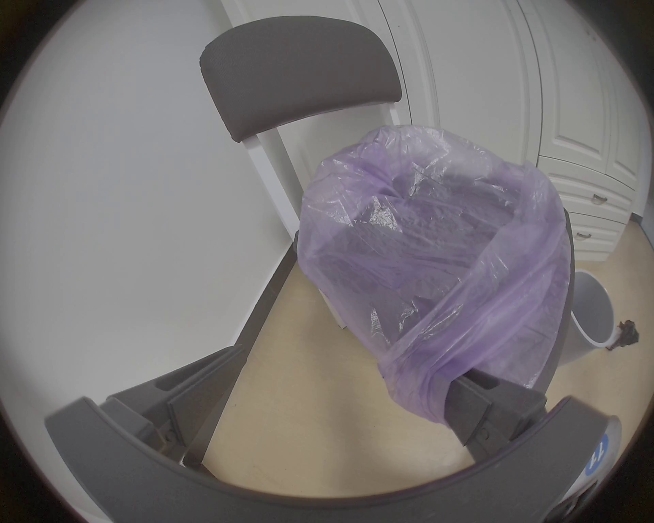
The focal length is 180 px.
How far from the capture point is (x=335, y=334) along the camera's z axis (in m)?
0.602

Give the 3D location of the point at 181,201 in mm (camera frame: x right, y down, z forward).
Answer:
(-425, -181, 411)

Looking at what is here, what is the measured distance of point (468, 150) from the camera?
0.200 meters

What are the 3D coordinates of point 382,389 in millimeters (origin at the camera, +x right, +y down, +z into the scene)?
(162, 366, 429)

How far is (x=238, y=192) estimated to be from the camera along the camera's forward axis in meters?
0.610

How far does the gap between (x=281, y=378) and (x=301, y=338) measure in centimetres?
16.3

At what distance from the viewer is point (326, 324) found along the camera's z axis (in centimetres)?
64.3

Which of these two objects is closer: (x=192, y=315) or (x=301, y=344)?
(x=192, y=315)

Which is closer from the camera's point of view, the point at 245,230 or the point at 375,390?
the point at 375,390

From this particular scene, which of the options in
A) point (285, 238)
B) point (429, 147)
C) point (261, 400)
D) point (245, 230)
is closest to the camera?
point (429, 147)

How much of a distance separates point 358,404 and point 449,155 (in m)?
0.616

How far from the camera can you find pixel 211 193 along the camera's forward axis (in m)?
0.502

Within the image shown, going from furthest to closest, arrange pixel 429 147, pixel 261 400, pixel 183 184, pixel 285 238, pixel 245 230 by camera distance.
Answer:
pixel 285 238 → pixel 245 230 → pixel 261 400 → pixel 183 184 → pixel 429 147

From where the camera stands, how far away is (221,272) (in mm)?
561

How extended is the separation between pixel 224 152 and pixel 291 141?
24.8 centimetres

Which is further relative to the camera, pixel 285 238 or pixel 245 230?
pixel 285 238

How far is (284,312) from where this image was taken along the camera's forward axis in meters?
0.745

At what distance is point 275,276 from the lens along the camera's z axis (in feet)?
2.693

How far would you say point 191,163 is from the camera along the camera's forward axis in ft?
1.326

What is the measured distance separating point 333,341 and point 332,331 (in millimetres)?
37

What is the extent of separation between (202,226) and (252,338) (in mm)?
480

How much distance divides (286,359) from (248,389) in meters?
0.190

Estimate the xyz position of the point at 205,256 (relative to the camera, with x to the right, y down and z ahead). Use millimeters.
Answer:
(-392, -20, 502)
